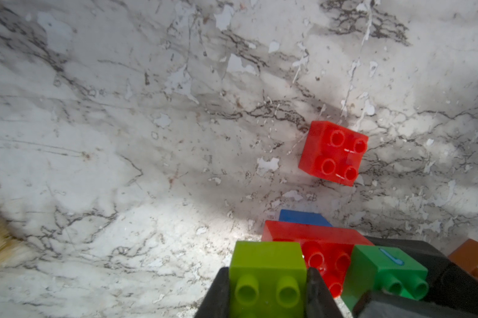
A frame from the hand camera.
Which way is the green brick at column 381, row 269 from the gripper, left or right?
right
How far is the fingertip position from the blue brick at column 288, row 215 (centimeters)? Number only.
4.7
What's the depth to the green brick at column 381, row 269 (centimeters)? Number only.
9.6
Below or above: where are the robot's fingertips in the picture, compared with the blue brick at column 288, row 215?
below
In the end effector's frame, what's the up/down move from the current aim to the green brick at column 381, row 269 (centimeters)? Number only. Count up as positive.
0.2
